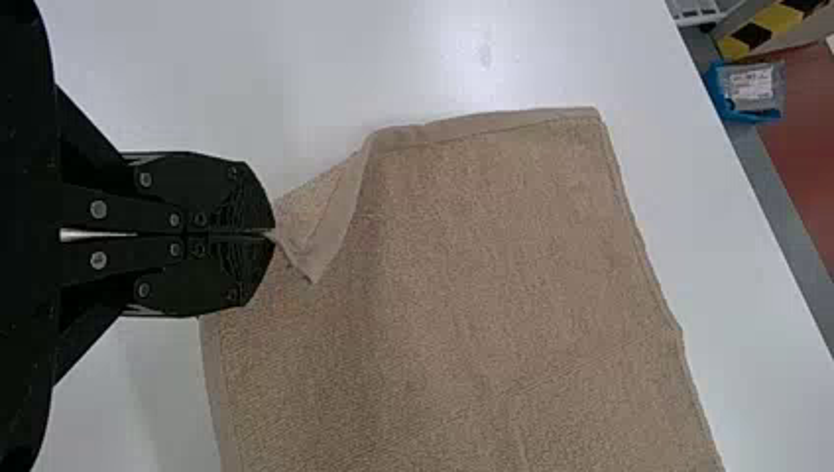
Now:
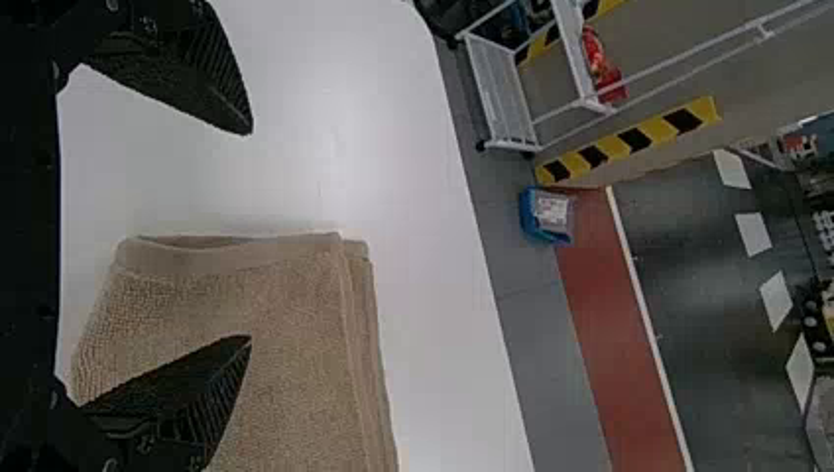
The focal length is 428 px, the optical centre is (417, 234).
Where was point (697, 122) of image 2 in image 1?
out of view
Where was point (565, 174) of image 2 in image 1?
[763, 36]
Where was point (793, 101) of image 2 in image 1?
out of view
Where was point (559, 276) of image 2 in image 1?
[770, 161]
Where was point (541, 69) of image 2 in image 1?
out of view
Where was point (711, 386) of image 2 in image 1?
out of view
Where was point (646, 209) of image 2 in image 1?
out of view
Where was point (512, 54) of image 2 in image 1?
out of view
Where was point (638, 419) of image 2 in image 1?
out of view
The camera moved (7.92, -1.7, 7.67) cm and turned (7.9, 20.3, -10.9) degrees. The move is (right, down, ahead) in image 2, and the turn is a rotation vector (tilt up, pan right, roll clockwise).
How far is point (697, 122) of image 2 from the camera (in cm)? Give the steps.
Match in image 1: out of view, so can't triangulate
Depth ≈ 166.6 cm
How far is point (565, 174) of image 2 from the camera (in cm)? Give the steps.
Match in image 1: (763, 36)
Lens distortion: small
Corrected for the turn = (763, 36) rotated by (-7.9, -20.3, 10.9) degrees = (572, 173)
Shift in x = 572 - 565 = 7 px, too small to triangulate
Depth ≈ 209.3 cm
